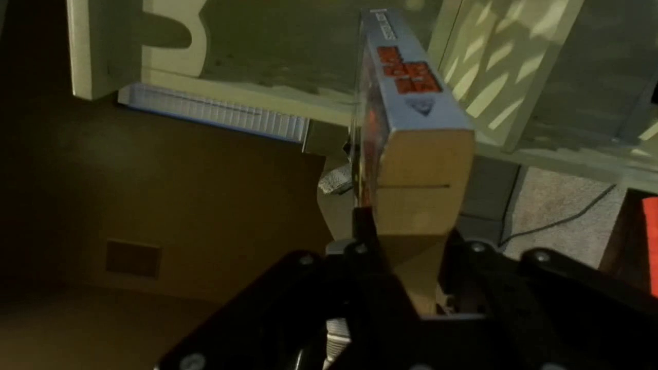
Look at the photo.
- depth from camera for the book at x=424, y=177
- About 12.5 cm
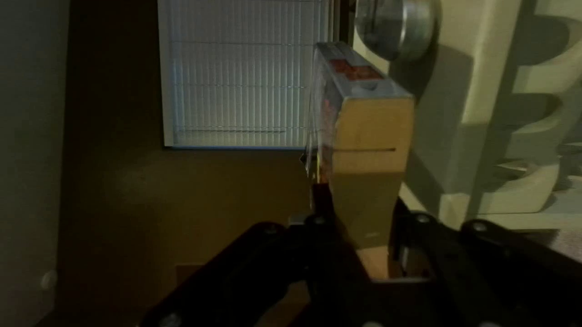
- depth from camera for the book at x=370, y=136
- About 12.1 cm
